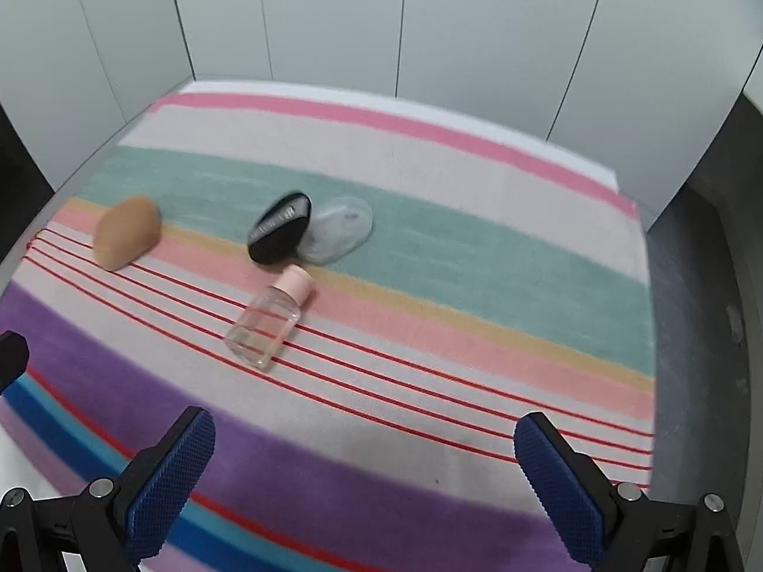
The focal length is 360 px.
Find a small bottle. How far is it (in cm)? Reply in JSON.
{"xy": [271, 316], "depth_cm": 20.1}
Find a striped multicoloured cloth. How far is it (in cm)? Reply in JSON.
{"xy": [362, 540], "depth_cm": 15.7}
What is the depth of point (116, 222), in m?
0.23
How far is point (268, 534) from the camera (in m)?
0.16
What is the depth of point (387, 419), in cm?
18.9
